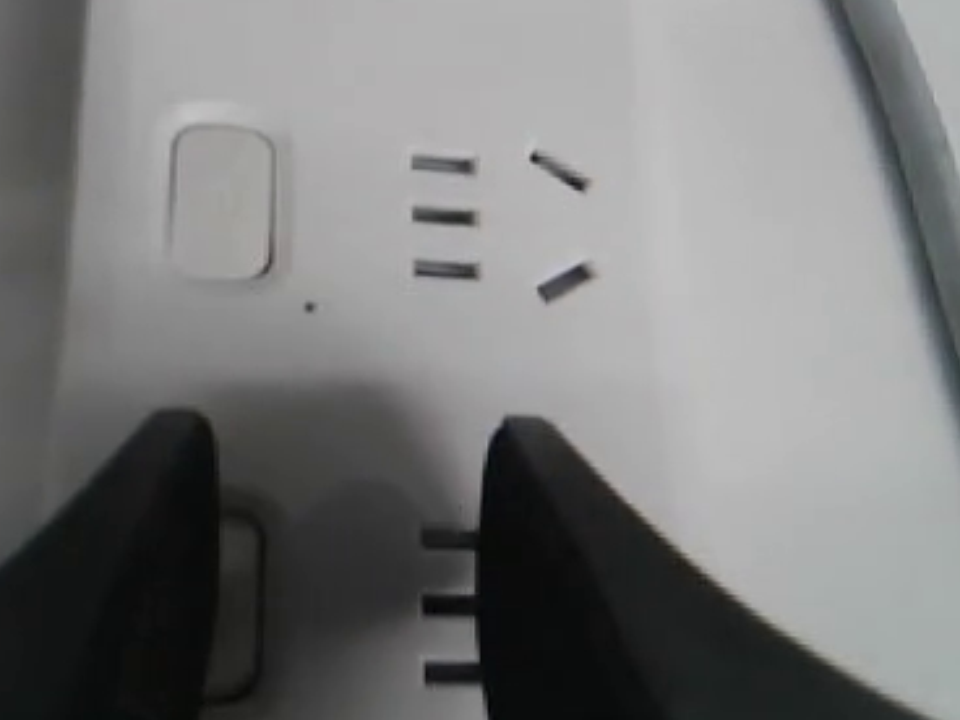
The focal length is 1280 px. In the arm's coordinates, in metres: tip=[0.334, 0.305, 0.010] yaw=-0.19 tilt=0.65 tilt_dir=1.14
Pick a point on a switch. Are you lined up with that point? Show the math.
Switch: at (243, 601)
Going straight down, the gripper lands at: (325, 579)
Error right in the picture: about -0.009 m
Error up in the picture: about -0.003 m
Picture right, in the arm's axes = (cos(yaw), sin(yaw)) = (cos(-0.19), sin(-0.19)) = (0.982, -0.189)
Picture up, in the arm's axes = (-sin(yaw), cos(yaw)) = (0.189, 0.982)
Move = error right * picture right + error up * picture up = -0.009 * (0.982, -0.189) + (-0.003) * (0.189, 0.982) = (-0.009, -0.001) m
Goal = tip + move = (0.334, 0.305) + (-0.009, -0.001) = (0.325, 0.304) m
Distance to move = sqrt((-0.009)^2 + (-0.001)^2) = 0.009 m
Lined up (within 0.02 m)? 0.009 < 0.02, so yes
